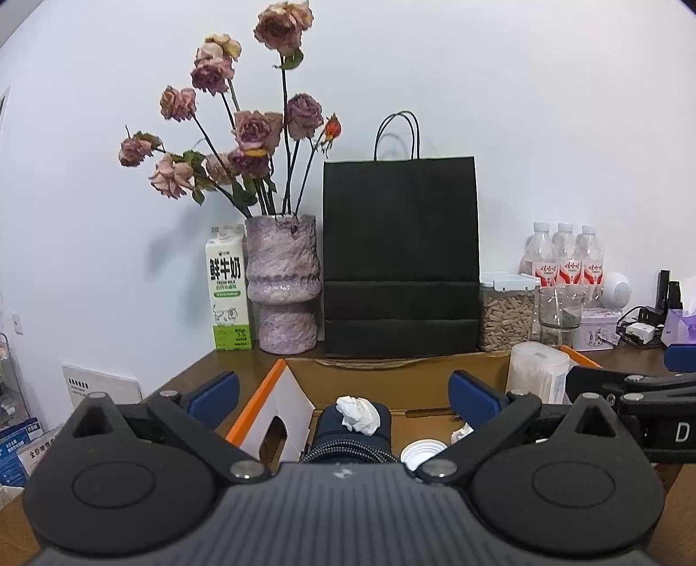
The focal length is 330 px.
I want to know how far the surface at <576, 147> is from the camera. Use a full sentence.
The surface at <576, 147> is at a depth of 21.8 in.
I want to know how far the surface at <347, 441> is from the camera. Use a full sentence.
The surface at <347, 441> is at a depth of 9.5 in.
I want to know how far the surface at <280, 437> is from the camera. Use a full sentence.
The surface at <280, 437> is at a depth of 10.1 in.
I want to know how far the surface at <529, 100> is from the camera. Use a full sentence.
The surface at <529, 100> is at a depth of 21.8 in.
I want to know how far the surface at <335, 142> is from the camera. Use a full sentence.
The surface at <335, 142> is at a depth of 24.5 in.
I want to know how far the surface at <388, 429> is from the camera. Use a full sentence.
The surface at <388, 429> is at a depth of 11.3 in.
